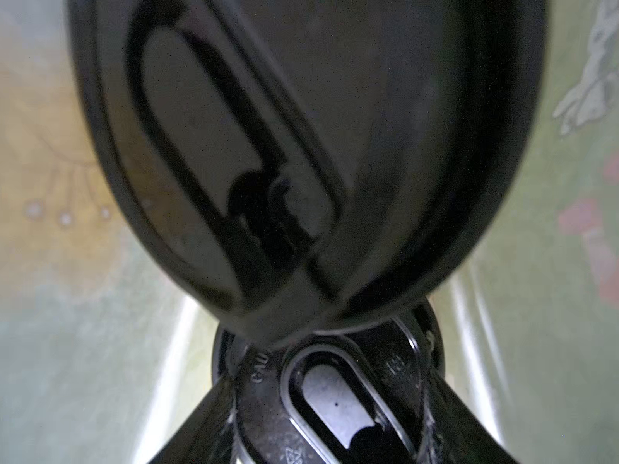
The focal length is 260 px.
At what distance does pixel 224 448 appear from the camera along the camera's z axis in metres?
0.078

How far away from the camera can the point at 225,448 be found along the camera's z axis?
0.261 ft

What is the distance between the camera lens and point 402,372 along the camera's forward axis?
0.272 feet

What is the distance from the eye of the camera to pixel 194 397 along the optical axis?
296 millimetres

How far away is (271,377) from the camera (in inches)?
3.41

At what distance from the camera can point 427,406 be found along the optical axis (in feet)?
0.235

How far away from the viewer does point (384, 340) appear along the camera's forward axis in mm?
88

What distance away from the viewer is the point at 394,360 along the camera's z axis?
0.279 feet

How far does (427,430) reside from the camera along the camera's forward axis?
69 mm
